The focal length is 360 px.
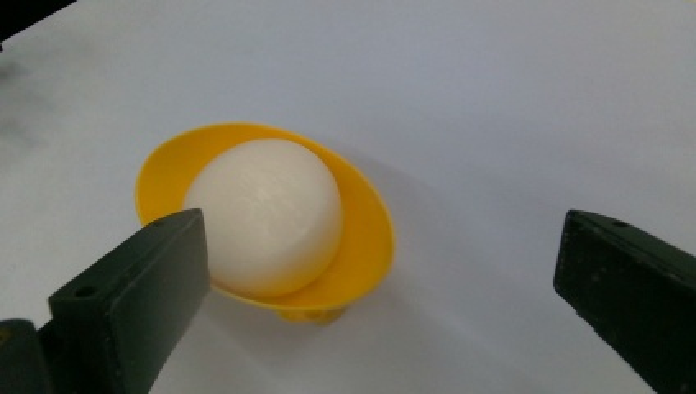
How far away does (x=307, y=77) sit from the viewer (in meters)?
0.269

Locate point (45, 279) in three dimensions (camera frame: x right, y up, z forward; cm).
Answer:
(-18.1, -5.0, 21.2)

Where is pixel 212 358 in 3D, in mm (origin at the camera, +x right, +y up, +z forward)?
(-67, -81, 177)

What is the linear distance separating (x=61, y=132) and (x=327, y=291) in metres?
0.267

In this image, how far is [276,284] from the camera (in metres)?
0.143

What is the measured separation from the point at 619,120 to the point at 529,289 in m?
0.123

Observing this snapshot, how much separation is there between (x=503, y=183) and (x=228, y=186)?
14.7cm

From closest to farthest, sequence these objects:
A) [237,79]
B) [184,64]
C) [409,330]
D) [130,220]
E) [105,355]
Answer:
[105,355] < [409,330] < [130,220] < [237,79] < [184,64]

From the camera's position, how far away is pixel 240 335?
0.181 m

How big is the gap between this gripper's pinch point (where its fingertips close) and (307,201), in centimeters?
3.9

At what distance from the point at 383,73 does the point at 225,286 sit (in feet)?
0.615

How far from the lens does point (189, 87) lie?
284 mm

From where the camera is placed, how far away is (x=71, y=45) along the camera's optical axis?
34.4 cm

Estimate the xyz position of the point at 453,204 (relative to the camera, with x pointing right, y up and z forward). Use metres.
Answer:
(0.060, -0.004, 0.200)

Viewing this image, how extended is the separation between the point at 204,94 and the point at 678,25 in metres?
0.338

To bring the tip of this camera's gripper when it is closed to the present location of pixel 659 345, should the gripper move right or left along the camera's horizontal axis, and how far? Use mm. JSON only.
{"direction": "right", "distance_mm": 47}

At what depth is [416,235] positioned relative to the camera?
0.194 metres

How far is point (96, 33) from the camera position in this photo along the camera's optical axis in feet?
1.141

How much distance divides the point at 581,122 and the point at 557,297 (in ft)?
0.366

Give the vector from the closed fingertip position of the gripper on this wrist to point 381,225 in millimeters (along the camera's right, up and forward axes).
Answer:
(6, -6, 39)

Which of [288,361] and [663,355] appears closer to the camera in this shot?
[663,355]

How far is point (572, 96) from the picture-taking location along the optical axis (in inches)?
8.80

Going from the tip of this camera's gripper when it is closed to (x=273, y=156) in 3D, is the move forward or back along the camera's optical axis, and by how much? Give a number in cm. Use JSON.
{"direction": "forward", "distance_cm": 4.0}

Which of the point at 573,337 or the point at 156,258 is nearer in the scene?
the point at 156,258

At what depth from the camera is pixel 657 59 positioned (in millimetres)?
227

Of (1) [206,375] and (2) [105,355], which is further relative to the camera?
(1) [206,375]

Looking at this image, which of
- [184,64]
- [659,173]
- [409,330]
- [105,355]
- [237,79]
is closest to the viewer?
[105,355]
